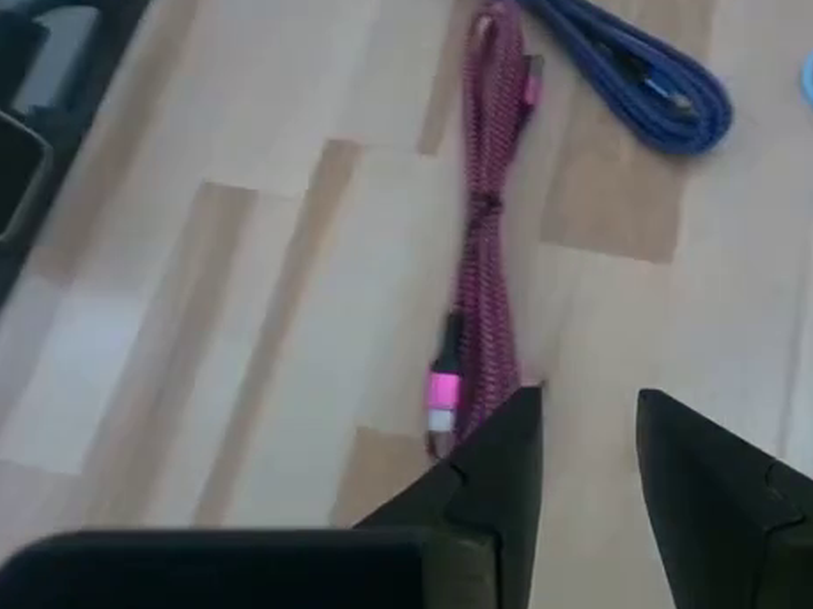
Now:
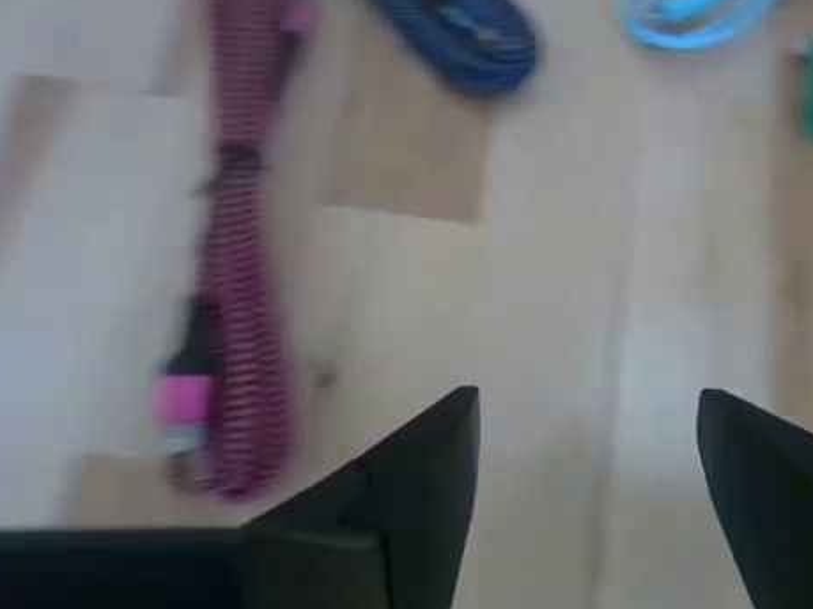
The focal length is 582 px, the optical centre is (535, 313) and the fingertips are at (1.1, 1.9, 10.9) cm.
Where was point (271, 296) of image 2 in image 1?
[508, 314]
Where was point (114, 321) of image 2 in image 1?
[385, 328]
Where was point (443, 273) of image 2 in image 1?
[642, 302]
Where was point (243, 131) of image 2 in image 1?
[492, 185]
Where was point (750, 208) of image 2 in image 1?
out of view
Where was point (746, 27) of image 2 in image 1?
out of view
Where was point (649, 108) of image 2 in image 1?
out of view
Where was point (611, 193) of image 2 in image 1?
[791, 240]
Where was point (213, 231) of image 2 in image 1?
[466, 262]
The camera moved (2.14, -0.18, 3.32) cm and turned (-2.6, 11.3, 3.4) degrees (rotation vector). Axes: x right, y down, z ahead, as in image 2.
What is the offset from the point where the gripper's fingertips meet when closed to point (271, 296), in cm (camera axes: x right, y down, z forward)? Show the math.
Same point in image 1: (508, 314)
Lens distortion: small
Corrected for the turn = (508, 314) rotated by (2.6, -11.3, -3.4) degrees = (390, 292)
Disparity in x = 390 - 271 = 119 px
Pixels from centre = 390 - 535 = -145 px
Depth = (focal length * move right - pixels from centre * move ahead) / disparity = (582 * 2.14 - (-145) * 3.32) / 119 = (1245.48 - (-481.4)) / 119 = 1726.88 / 119 = 14.5 cm
Right of the camera = (x - centre x) * depth / focal length = (271 - 535) * 14.5 / 582 = -6.6 cm
Down from the camera = (y - centre y) * depth / focal length = (296 - 313) * 14.5 / 582 = -0.4 cm
Offset = (right, down, depth) - fingertips = (-6.6, -0.4, 14.5) - (1.1, 1.9, 10.9) = (-7.7, -2.3, 3.6) cm
Between the fingers? no
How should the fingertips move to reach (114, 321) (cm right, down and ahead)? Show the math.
Same point in image 1: (385, 328)
Lens distortion: small
Corrected for the turn = (385, 328) rotated by (2.6, -11.3, -3.4) degrees = (255, 315)
Disparity in x = 255 - 114 = 141 px
Pixels from centre = 255 - 535 = -280 px
Depth = (focal length * move right - pixels from centre * move ahead) / disparity = (582 * 2.14 - (-280) * 3.32) / 141 = (1245.48 - (-929.6)) / 141 = 2175.08 / 141 = 15.4 cm
Right of the camera = (x - centre x) * depth / focal length = (114 - 535) * 15.4 / 582 = -11.1 cm
Down from the camera = (y - centre y) * depth / focal length = (321 - 313) * 15.4 / 582 = 0.2 cm
Offset = (right, down, depth) - fingertips = (-11.1, 0.2, 15.4) - (1.1, 1.9, 10.9) = (-12.2, -1.7, 4.5) cm
Between the fingers? no
